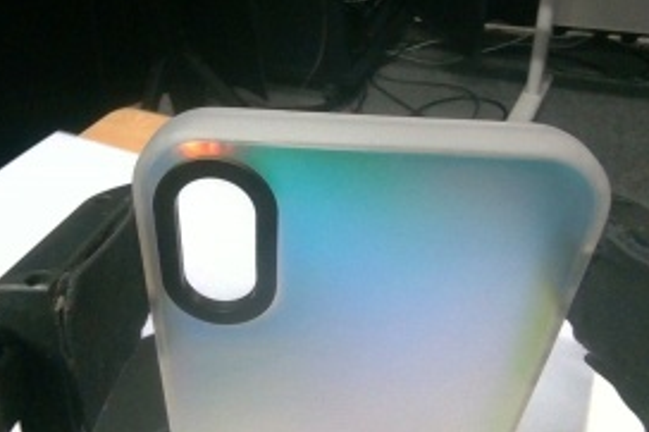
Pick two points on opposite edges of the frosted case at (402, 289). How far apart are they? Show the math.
True size ≈ 6.8 cm
Endpoints: (149, 289), (576, 289)
Size in pixels = 576 − 149 = 427 px
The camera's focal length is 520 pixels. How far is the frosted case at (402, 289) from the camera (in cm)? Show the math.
Distance = focal length × true size ÷ size in pixels = 520 × 6.8 ÷ 427 = 8.3 cm
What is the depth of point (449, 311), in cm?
8.4
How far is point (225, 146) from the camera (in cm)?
7.2
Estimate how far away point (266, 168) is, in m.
0.073
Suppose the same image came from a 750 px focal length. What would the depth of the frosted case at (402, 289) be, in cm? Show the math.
Distance = focal length × true size ÷ size in pixels = 750 × 6.8 ÷ 427 = 11.9 cm
